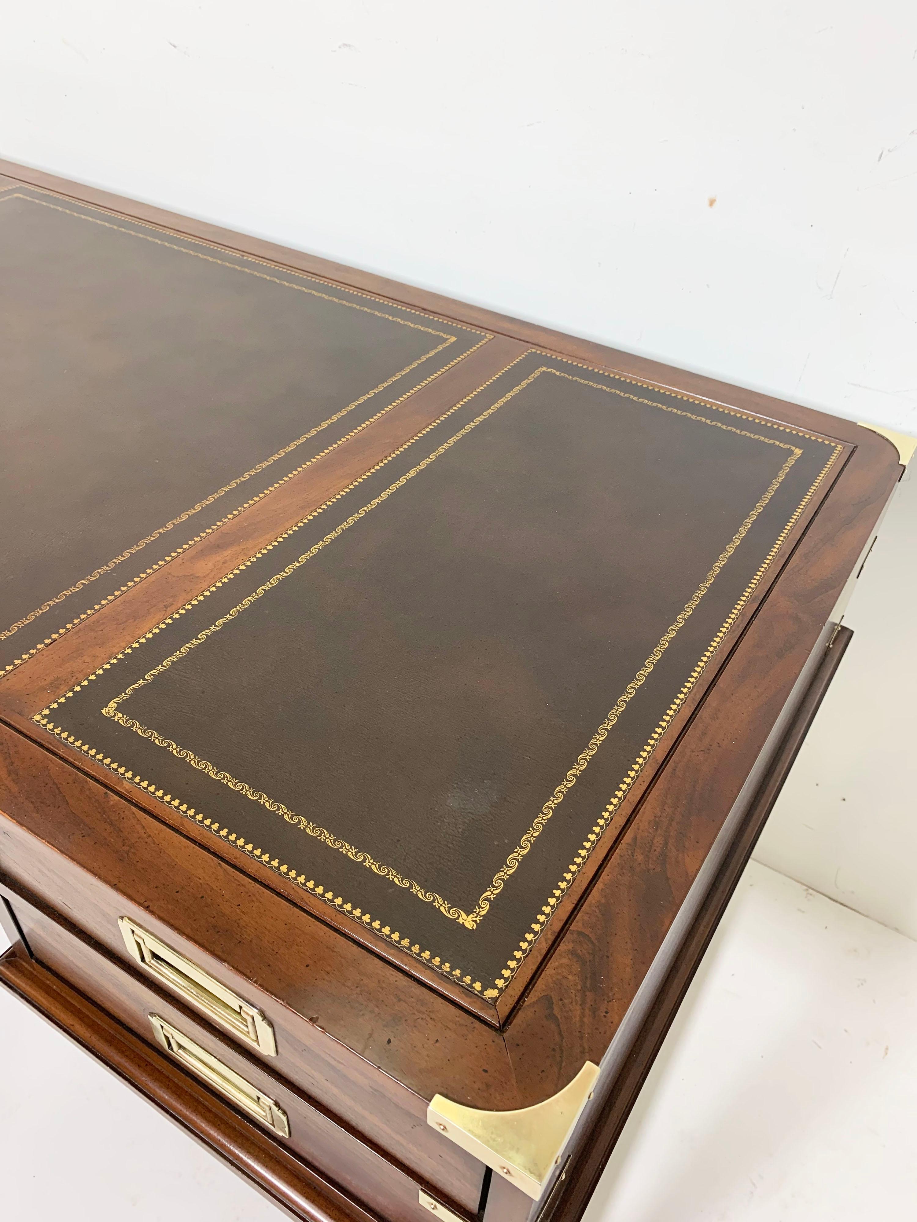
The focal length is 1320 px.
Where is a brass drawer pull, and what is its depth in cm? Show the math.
Position in the image: (200, 988)
Edge pixels: (118, 923), (277, 1049)
Apparent size = √((277 − 118)² + (1049 − 923)²) = 203 px
True size ≈ 10.3 cm
Depth = focal length × true size / apparent size = 1320 × 10.3 / 203 = 67.0 cm
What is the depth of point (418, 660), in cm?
71.3
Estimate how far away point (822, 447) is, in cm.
89.8
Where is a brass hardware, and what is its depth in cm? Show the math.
Position in the image: (517, 1132)
Edge pixels: (455, 1143), (576, 1121)
Apparent size = √((576 − 455)² + (1143 − 1121)²) = 123 px
True size ≈ 5.1 cm
Depth = focal length × true size / apparent size = 1320 × 5.1 / 123 = 54.7 cm
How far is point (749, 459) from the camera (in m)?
0.88
